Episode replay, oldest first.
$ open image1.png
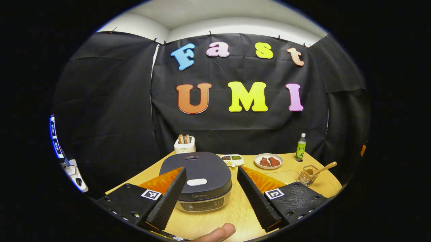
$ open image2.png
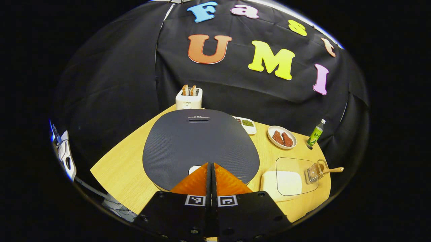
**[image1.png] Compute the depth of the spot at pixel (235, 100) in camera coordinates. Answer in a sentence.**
The spot at pixel (235, 100) lies at roughly 0.848 meters from the camera.

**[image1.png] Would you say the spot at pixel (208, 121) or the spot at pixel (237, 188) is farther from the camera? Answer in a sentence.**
Of the spot at pixel (208, 121) and the spot at pixel (237, 188), the more remote from the camera is the spot at pixel (208, 121).

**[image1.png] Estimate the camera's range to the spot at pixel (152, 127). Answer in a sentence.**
Along the camera's viewing axis, the spot at pixel (152, 127) is 0.913 meters out.

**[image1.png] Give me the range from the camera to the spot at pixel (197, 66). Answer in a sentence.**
The spot at pixel (197, 66) has a depth from the camera of 0.848 meters.

